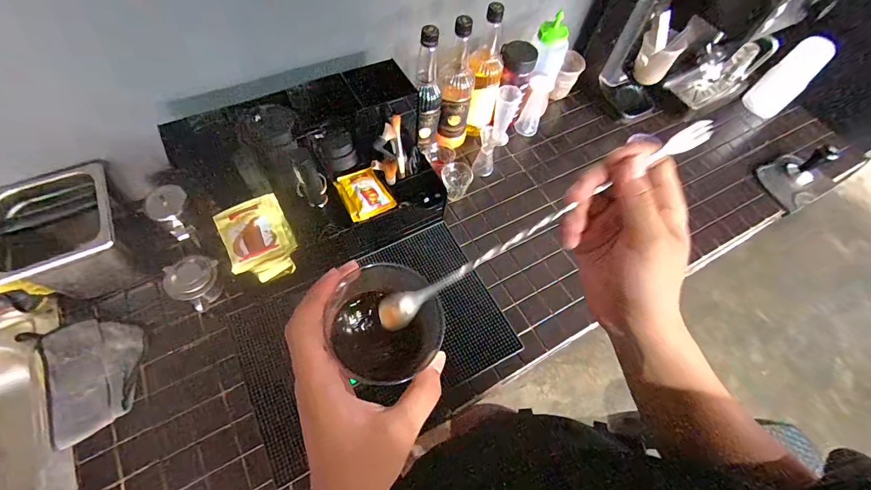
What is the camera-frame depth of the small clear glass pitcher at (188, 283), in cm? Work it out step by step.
Edge pixels: (161, 283), (220, 284)
True size across the view ≈ 10.1 cm
Apparent size = √((220 − 161)² + (284 − 283)²) = 59 px
Focal length ≈ 370 px
Depth = focal length × true size / apparent size = 370 × 10.1 / 59 = 63.3 cm
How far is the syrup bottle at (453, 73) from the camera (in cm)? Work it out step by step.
Edge pixels: (462, 14), (453, 149)
True size across the view ≈ 27.4 cm
Apparent size = √((462 − 453)² + (149 − 14)²) = 135 px
Depth = focal length × true size / apparent size = 370 × 27.4 / 135 = 75.1 cm
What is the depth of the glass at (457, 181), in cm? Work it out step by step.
Edge pixels: (455, 161), (455, 201)
True size across the view ≈ 8.4 cm
Apparent size = 201 − 161 = 40 px
Depth = focal length × true size / apparent size = 370 × 8.4 / 40 = 77.7 cm
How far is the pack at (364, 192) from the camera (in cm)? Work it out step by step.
Edge pixels: (354, 172), (376, 215)
True size across the view ≈ 8.8 cm
Apparent size = √((376 − 354)² + (215 − 172)²) = 48 px
Depth = focal length × true size / apparent size = 370 × 8.8 / 48 = 67.8 cm
